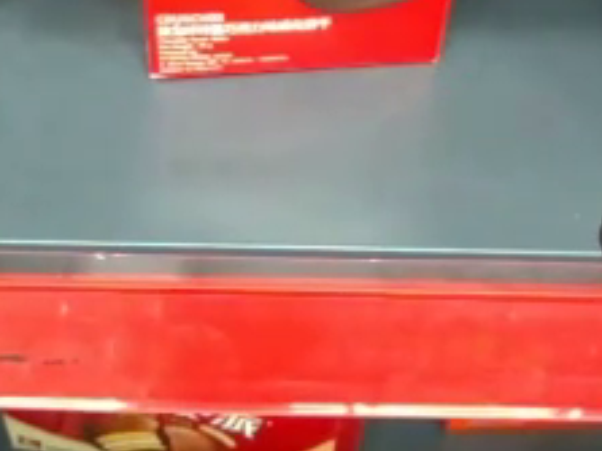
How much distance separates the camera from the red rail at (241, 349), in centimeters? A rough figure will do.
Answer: It's about 24 centimeters away.
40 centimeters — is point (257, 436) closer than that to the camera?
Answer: no
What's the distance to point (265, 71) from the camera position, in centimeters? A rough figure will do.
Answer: Point (265, 71) sits about 30 centimeters away.
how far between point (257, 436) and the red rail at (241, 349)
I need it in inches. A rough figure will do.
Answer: Straight line: 14 inches.
